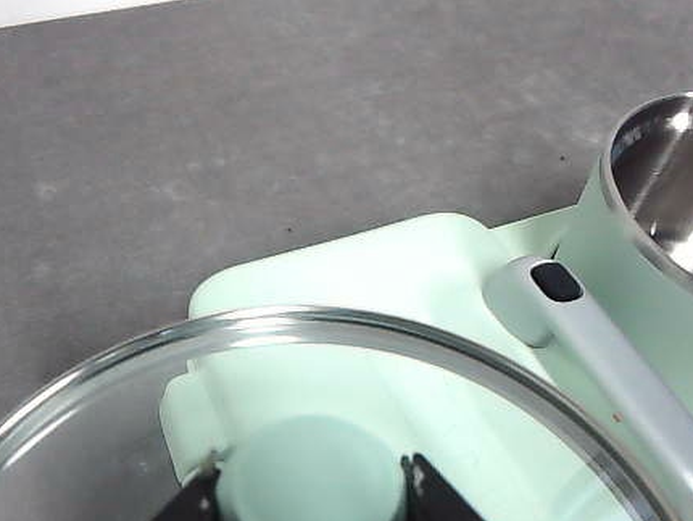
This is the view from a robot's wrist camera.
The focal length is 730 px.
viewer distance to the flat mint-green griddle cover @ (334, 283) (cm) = 35.0
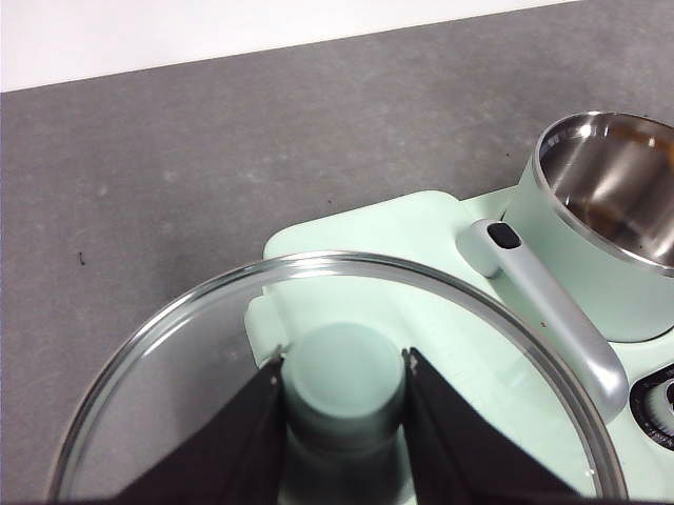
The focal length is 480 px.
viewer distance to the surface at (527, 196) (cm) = 33.9
